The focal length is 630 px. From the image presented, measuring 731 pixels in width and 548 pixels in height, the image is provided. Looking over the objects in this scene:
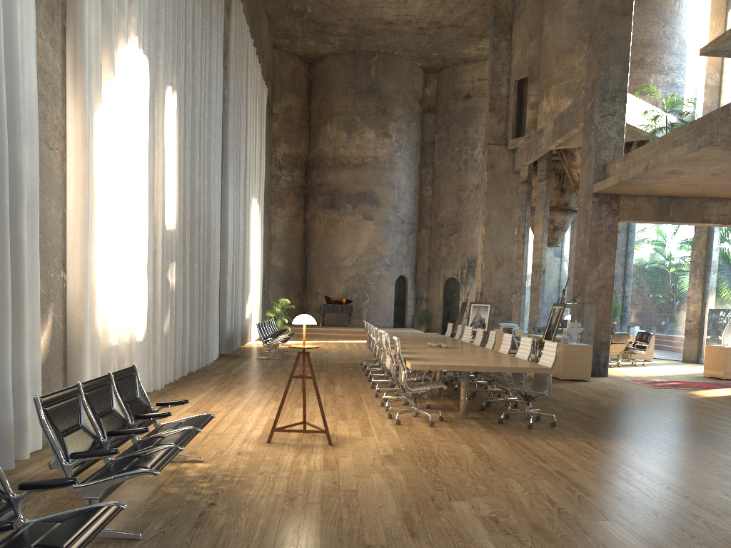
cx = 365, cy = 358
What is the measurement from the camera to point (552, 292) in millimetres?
28815

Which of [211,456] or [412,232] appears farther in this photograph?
[412,232]

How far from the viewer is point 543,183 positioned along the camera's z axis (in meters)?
19.1

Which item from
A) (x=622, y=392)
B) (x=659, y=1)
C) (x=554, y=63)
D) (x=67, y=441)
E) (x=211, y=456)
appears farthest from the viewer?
(x=554, y=63)

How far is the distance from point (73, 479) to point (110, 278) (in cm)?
427

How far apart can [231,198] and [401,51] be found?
14297mm

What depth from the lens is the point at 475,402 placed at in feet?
30.6

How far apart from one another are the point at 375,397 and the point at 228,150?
8.09 m

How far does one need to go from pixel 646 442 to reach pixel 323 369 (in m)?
7.28

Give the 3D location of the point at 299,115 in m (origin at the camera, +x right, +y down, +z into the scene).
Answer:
(-2.81, -10.32, 26.65)

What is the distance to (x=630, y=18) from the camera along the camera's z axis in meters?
12.8

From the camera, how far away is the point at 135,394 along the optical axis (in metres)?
5.18

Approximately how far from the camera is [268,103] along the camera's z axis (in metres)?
24.0

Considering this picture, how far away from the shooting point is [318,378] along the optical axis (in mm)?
11501

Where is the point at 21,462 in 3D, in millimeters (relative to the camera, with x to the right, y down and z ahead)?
(-2873, 861, 5232)

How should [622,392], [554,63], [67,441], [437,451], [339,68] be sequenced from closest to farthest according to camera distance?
[67,441] → [437,451] → [622,392] → [554,63] → [339,68]

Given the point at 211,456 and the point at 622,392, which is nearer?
the point at 211,456

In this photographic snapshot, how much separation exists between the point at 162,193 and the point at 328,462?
5129 millimetres

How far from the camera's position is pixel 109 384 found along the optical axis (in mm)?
4662

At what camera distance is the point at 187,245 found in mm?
10308

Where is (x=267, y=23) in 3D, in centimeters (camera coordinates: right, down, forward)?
(-359, -1224, 2292)

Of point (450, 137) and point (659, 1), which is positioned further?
point (450, 137)

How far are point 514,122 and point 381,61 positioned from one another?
28.5ft
